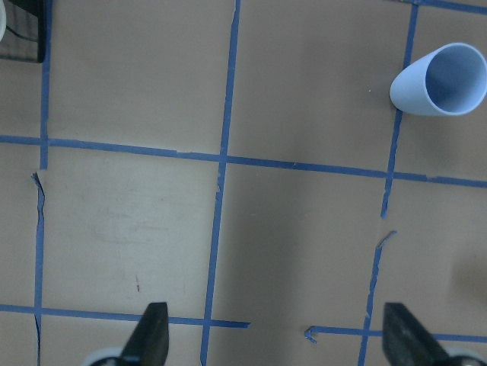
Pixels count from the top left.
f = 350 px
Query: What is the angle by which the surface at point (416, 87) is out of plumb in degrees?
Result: 7
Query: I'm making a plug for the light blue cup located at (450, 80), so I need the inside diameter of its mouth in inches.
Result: 3
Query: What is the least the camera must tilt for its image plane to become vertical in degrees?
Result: 83
